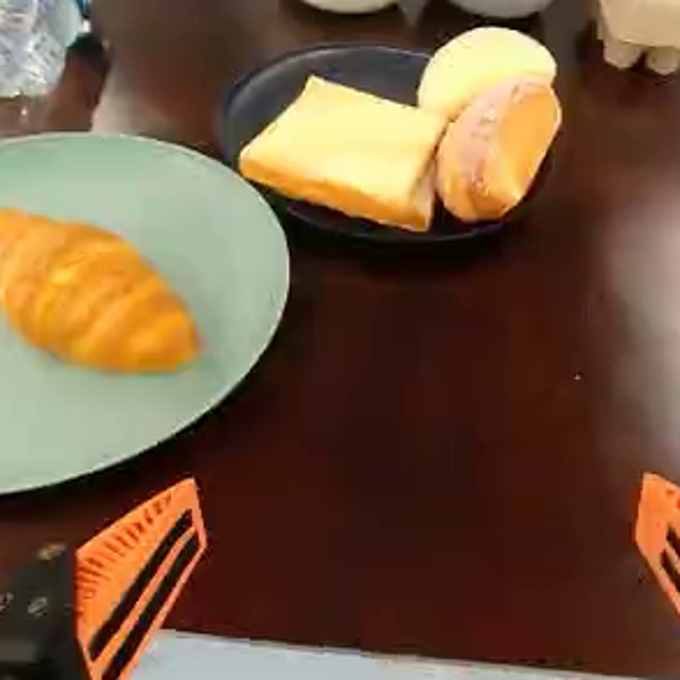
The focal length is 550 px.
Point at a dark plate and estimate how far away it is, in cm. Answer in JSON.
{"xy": [385, 70], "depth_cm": 48.3}
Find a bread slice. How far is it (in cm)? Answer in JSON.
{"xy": [348, 151], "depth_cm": 35.8}
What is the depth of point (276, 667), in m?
0.803
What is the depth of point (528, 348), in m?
0.333
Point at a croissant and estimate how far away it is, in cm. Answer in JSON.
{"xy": [70, 285], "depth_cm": 26.1}
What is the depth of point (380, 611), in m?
0.237
